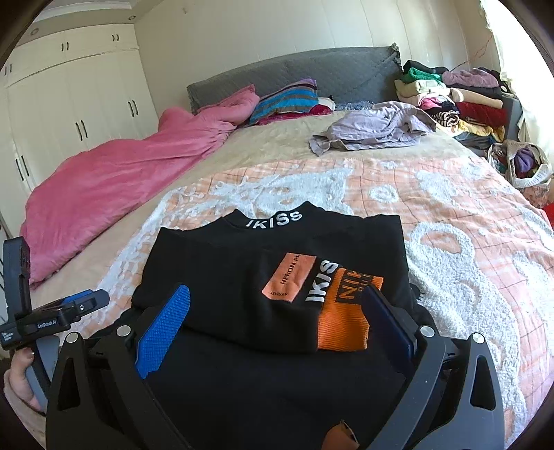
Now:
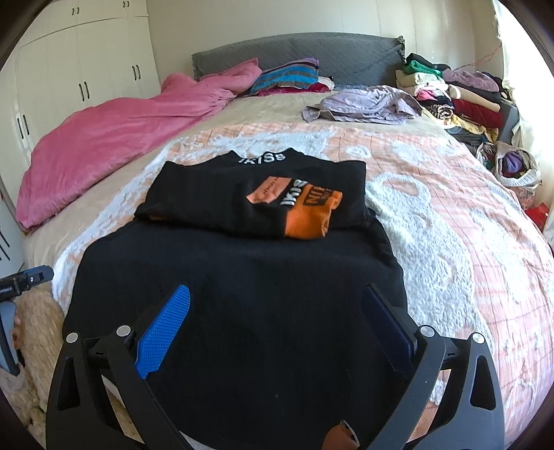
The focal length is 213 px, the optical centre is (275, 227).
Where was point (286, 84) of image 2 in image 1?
[287, 110]
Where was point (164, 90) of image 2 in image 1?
[161, 127]
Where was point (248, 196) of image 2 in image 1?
[264, 289]
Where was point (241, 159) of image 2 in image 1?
[249, 222]
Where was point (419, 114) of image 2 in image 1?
[433, 130]
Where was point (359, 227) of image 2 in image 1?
hidden
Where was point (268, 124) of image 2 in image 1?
[274, 164]
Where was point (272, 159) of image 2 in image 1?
[286, 221]
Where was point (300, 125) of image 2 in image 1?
[310, 162]
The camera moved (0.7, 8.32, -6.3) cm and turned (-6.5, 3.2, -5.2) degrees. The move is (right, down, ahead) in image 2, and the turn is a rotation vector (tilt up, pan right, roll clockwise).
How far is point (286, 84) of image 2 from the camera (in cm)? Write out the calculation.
Match in image 1: (287, 110)
Lens distortion: too large to triangulate
Depth by eye ≈ 140.7 cm
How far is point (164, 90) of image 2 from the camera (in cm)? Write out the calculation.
Match in image 1: (161, 127)
Lens distortion: too large to triangulate
Depth by eye ≈ 116.2 cm
